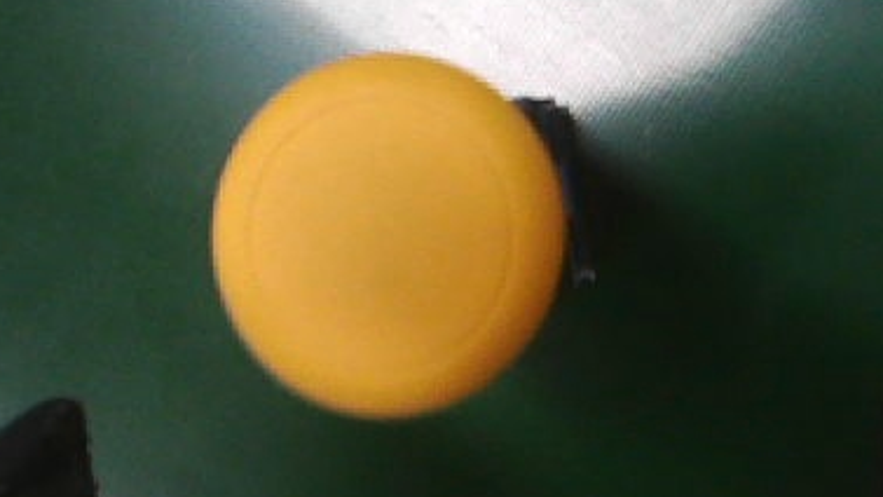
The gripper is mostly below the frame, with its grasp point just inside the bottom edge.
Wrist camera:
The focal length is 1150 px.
[request] is the yellow button @ [389, 216] more right than the gripper fingers
A) No
B) Yes
[reply] A) No
